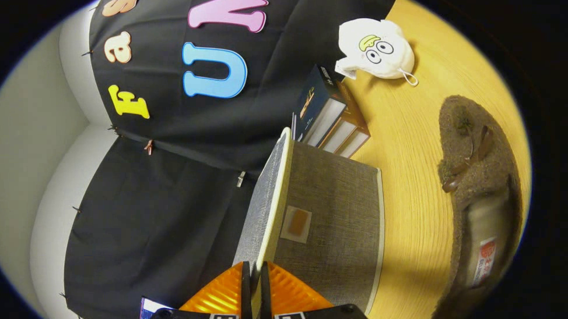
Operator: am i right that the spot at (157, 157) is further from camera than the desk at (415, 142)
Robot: Yes
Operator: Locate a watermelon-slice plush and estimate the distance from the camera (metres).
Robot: Not in frame
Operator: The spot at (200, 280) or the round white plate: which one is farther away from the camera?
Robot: No round white plate visible
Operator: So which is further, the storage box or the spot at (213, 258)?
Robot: The spot at (213, 258)
